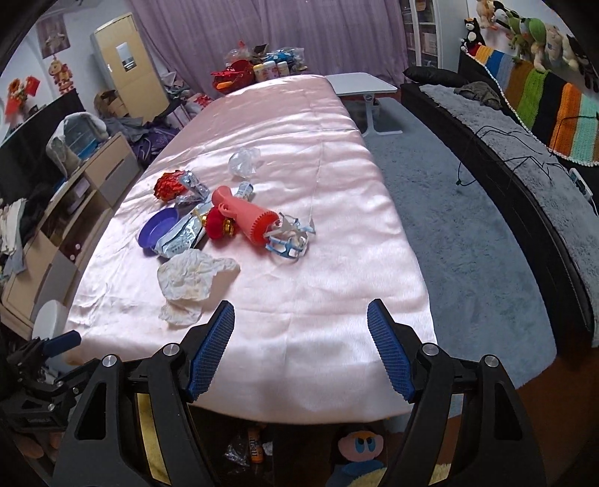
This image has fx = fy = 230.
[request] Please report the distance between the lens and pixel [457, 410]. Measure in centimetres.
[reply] It's 33.3 centimetres away.
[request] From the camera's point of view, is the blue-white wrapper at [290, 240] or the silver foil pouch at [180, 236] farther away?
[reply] The silver foil pouch sits farther back.
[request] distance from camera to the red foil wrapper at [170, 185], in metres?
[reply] It's about 0.329 metres away.
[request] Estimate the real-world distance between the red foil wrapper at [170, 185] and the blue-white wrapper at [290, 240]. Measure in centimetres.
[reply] Roughly 25.2 centimetres.
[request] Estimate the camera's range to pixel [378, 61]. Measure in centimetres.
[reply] It's about 160.9 centimetres away.
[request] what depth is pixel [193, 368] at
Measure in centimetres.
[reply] Estimated at 6.6 centimetres.
